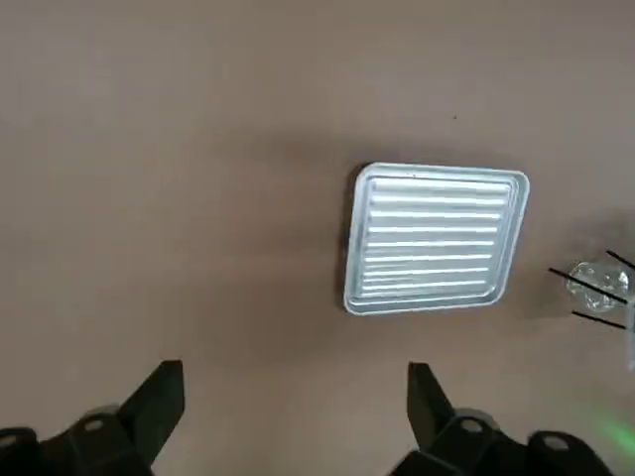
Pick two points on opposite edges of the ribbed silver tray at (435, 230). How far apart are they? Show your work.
True size ≈ 19.9 cm
Opposite edges: (432, 309), (441, 166)
Size in the image = √((441 − 432)² + (309 − 166)²) = 143 px
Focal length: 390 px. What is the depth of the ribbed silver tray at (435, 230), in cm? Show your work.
Depth = focal length × true size ÷ size in the image = 390 × 19.9 ÷ 143 = 54.3 cm
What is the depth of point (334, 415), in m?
0.57
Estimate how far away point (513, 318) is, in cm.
61.6
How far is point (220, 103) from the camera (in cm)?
39.3
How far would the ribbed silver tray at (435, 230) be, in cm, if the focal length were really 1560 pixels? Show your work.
Depth = focal length × true size ÷ size in the image = 1560 × 19.9 ÷ 143 = 217.1 cm
